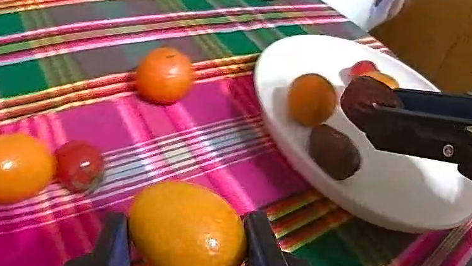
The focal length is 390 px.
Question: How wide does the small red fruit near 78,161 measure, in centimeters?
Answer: 2.3 centimeters

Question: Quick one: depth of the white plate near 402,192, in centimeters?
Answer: 22.8 centimeters

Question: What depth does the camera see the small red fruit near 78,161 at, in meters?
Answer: 0.179 meters

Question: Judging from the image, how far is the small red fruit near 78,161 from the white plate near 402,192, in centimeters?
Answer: 20.2 centimeters

